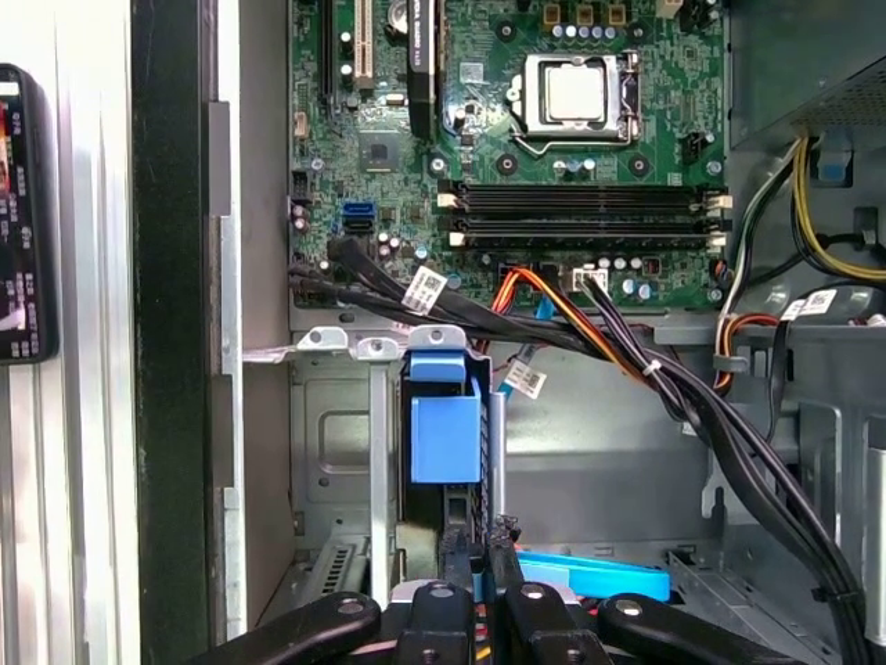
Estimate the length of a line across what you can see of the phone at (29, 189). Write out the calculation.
Real span ≈ 16.0 cm
Opposite edges: (29, 76), (29, 363)
Apparent span = 363 − 76 = 287 px
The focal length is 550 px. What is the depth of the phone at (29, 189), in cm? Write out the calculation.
Depth = focal length × real span / apparent span = 550 × 16.0 / 287 = 30.7 cm
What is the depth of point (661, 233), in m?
0.297
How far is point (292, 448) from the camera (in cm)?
31.4
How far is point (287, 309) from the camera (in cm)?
29.9
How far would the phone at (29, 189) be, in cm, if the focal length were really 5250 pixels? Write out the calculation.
Depth = focal length × real span / apparent span = 5250 × 16.0 / 287 = 292.7 cm
